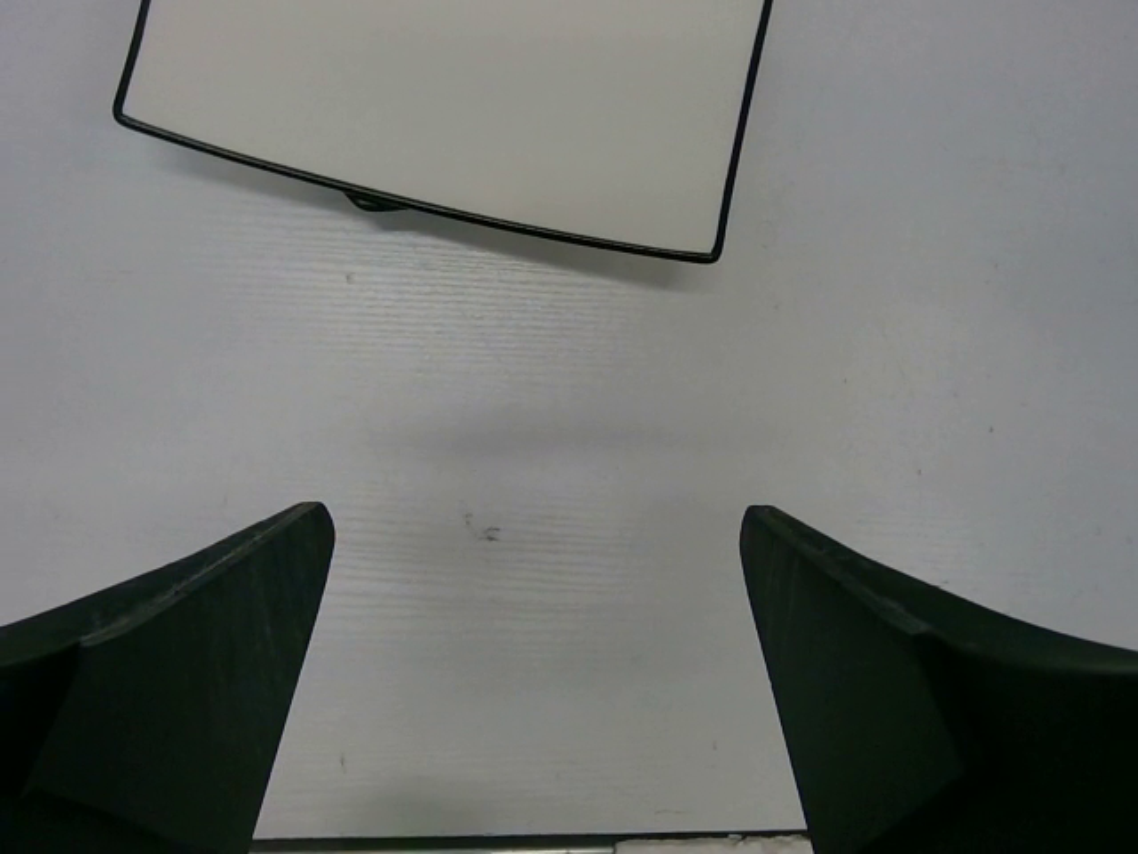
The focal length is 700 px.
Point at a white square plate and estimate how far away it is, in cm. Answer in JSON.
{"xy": [445, 107], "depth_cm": 24.3}
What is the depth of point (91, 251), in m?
0.27
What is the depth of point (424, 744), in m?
0.30
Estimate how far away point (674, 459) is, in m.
0.30
